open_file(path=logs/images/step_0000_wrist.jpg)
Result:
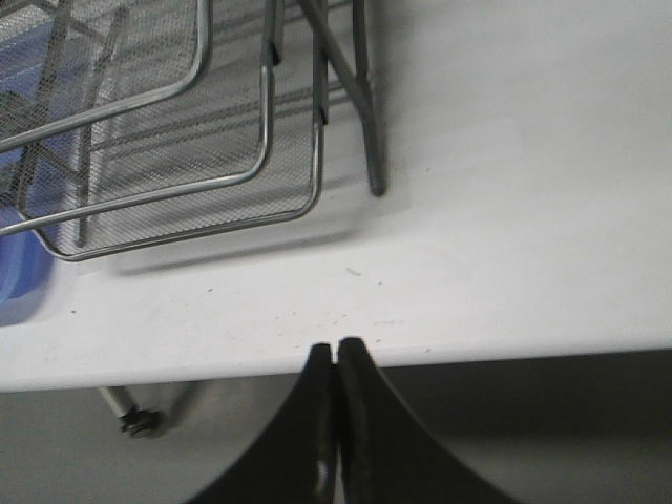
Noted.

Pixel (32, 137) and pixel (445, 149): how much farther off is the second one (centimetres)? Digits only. 7.9
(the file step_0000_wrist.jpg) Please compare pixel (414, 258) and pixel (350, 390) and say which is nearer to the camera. pixel (350, 390)
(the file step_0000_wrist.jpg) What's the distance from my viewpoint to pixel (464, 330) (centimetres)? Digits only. 30.8
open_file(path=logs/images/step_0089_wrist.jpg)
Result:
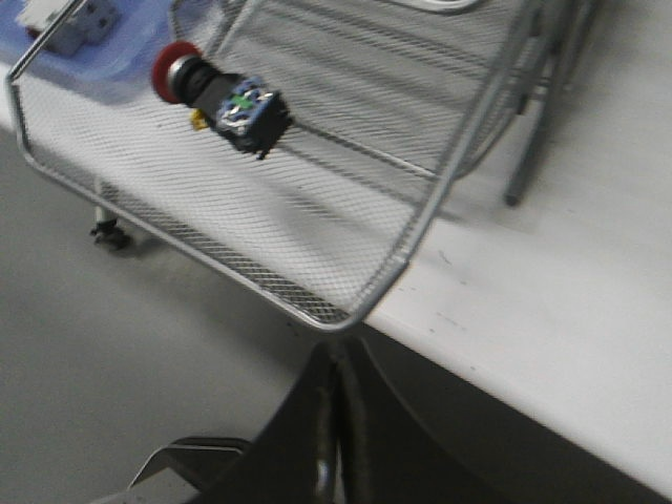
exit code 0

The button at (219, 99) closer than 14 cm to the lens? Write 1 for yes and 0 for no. 0
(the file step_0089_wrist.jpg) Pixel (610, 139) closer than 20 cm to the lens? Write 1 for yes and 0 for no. 0
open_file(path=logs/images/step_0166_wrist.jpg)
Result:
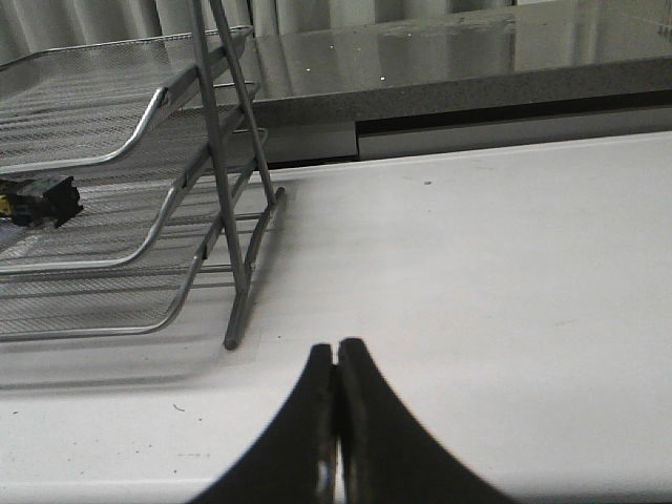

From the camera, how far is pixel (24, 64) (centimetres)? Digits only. 57.0
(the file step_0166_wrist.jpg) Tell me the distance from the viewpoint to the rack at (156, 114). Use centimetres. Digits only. 32.5
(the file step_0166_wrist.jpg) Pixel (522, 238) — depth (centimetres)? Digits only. 48.0
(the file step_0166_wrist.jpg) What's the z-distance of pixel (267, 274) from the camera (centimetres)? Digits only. 48.1
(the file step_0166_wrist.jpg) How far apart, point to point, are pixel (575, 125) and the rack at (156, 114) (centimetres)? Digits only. 53.3
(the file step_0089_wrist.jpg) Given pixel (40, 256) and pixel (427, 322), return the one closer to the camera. pixel (427, 322)
